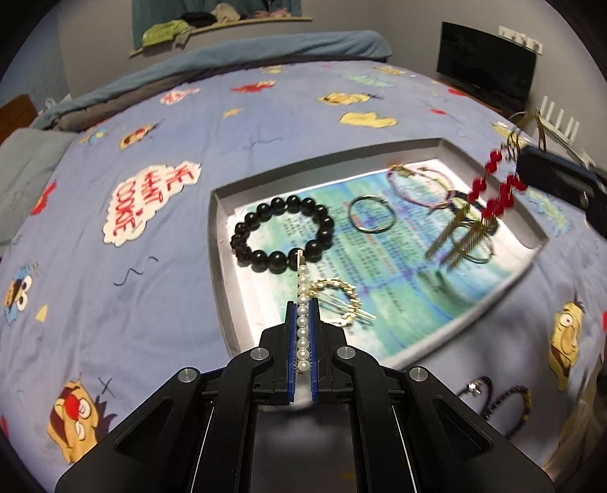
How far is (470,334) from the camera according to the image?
0.13 meters

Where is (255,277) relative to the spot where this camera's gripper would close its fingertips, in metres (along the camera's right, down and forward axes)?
(-0.037, -0.014, 0.049)

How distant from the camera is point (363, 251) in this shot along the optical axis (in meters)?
0.19

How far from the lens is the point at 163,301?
0.549 ft

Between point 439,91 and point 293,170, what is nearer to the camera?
point 293,170

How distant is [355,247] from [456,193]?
6.00 inches

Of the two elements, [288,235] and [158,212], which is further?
[158,212]

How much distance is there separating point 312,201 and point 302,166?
0.131 feet

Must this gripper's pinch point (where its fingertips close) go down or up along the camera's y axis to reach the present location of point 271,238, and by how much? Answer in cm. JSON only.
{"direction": "up", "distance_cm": 4.5}

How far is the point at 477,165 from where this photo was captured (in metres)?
0.21

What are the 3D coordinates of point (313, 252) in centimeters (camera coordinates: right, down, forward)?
(0.7, 0.1, 18.1)

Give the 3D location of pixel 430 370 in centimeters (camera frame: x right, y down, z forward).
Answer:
(8.4, 7.9, 12.3)

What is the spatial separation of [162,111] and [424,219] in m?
0.69

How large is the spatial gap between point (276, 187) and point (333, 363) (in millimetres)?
184

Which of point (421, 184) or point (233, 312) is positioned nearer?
point (233, 312)

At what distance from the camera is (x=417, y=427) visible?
0.155 feet

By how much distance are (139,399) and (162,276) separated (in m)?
0.11

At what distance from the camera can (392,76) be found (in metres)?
0.62

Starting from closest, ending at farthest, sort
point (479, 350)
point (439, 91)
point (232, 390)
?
point (232, 390)
point (479, 350)
point (439, 91)

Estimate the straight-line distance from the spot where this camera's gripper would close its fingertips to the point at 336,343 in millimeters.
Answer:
46

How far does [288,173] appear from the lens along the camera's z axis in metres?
0.22

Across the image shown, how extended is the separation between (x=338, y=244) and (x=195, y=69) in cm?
101.0

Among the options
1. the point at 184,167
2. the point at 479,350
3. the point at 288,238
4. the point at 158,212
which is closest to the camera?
the point at 479,350

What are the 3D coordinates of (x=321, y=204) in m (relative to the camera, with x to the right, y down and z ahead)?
(0.016, -0.041, 0.206)

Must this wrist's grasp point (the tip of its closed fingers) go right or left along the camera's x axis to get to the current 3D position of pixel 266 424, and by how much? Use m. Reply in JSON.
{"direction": "left", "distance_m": 0.023}

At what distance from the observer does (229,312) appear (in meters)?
0.14

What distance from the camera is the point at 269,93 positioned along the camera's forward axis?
477 millimetres
